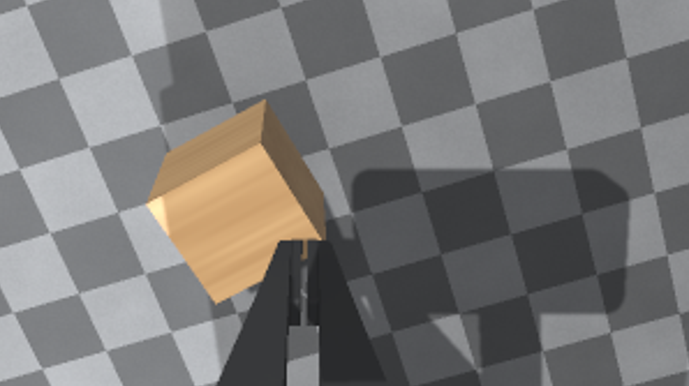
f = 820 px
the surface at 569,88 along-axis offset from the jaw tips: 4 cm
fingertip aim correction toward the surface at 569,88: right by 6 cm, up by 2 cm
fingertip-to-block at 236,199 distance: 2 cm
